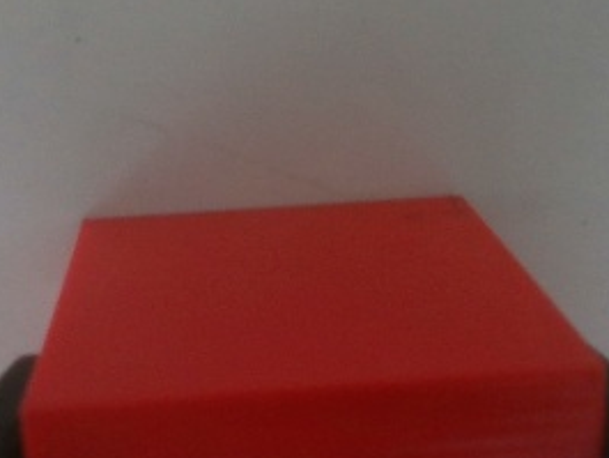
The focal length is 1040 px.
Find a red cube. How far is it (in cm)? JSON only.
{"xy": [313, 410], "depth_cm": 9.0}
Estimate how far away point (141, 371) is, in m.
0.09
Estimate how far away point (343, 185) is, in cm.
13.8
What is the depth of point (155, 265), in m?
0.12
